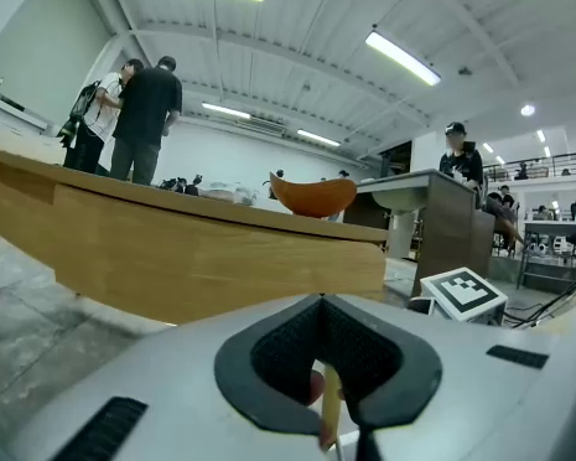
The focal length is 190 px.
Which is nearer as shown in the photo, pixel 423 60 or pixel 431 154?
pixel 423 60

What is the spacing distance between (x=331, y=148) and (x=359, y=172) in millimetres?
1142

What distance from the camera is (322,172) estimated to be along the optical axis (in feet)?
16.397

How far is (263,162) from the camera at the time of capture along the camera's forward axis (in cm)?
467.2

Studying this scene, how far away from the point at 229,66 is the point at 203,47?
578mm

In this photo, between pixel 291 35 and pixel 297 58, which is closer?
pixel 291 35

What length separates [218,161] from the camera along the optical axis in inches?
176.24

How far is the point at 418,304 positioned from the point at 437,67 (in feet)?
10.861

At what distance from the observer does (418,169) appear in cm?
315.1

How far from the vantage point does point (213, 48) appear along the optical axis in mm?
2181

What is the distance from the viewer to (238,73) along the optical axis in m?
2.795

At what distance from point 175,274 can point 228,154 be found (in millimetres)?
4962

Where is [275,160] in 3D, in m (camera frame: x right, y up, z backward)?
(-0.359, 1.834, -4.720)

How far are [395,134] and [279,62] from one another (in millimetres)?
2998

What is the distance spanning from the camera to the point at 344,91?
2.739 m

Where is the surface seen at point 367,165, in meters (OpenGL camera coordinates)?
(2.206, 1.811, -4.700)

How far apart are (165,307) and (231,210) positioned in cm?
12.1

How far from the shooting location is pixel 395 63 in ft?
5.785

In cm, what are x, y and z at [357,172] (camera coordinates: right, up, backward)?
(197.7, 164.3, -492.2)

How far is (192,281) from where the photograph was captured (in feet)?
0.562

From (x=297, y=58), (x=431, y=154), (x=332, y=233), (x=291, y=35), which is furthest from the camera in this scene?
(x=431, y=154)

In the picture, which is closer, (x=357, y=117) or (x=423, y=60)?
(x=423, y=60)

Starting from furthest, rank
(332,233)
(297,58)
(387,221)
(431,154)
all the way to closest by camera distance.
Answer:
(431,154) → (297,58) → (387,221) → (332,233)
